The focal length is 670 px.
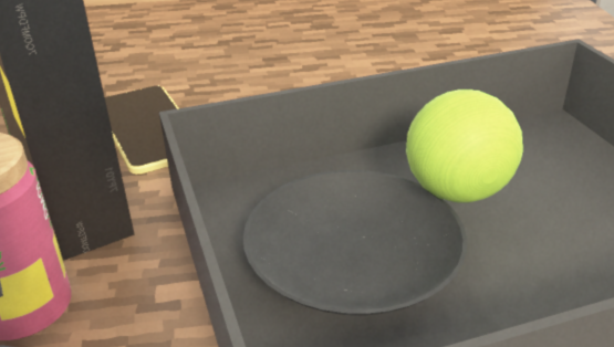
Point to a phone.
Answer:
(139, 127)

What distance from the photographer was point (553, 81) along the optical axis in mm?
649

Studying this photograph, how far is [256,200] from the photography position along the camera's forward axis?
21.91 inches

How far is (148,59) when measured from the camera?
0.80m

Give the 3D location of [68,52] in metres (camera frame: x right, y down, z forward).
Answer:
(-0.154, -0.078, 0.429)

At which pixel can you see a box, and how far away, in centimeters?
[45, 80], 43.0 centimeters

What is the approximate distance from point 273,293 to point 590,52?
0.38 meters

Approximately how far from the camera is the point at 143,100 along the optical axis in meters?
0.70

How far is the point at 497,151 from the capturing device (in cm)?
45.8

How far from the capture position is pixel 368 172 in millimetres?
534

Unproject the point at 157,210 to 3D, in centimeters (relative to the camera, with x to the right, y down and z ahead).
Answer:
(-12.4, 3.1, 55.3)

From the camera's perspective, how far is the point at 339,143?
23.83 inches

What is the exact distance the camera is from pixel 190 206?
432 mm
